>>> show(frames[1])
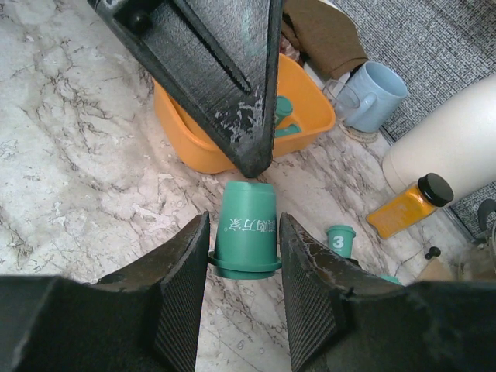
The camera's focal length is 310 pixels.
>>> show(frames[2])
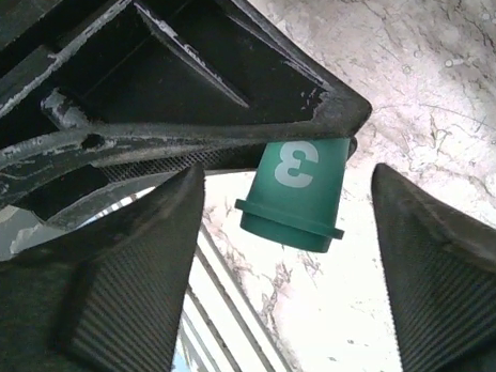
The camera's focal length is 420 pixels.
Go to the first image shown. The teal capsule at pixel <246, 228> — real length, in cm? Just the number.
4.2
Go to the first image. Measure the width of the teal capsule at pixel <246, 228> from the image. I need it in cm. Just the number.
2.7
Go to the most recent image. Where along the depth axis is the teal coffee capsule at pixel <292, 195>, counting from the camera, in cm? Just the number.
12.6
